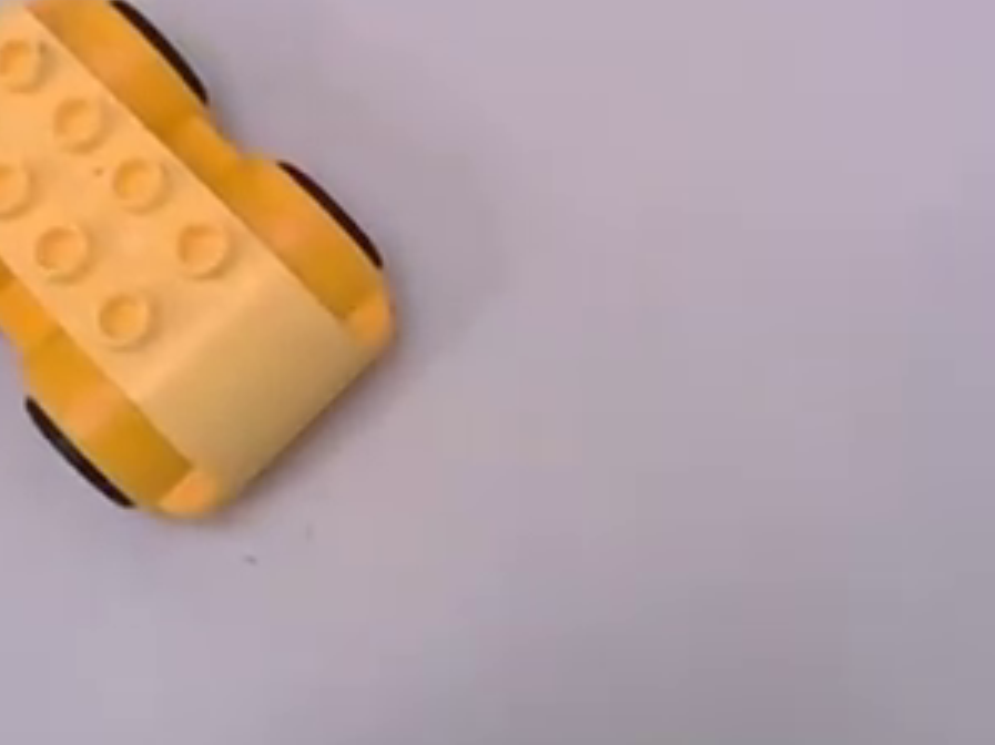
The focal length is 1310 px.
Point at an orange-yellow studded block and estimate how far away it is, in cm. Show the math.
Location: (191, 300)
Edges: (16, 344), (223, 137)
Size in pixels = sqrt((223 - 16)**2 + (344 - 137)**2) = 293 px
Physical size ~ 4.9 cm
Distance = focal length * physical size / size in pixels = 1310 * 4.9 / 293 = 21.9 cm
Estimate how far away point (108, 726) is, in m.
0.219
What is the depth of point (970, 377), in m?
0.226
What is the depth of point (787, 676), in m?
0.212
